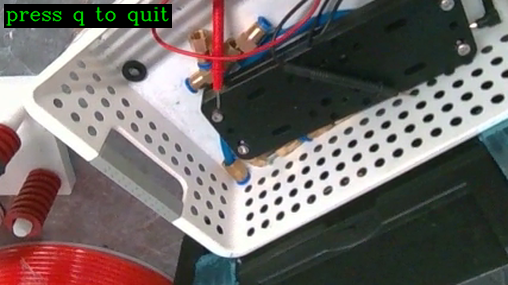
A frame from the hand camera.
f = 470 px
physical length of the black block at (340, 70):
7.9 inches
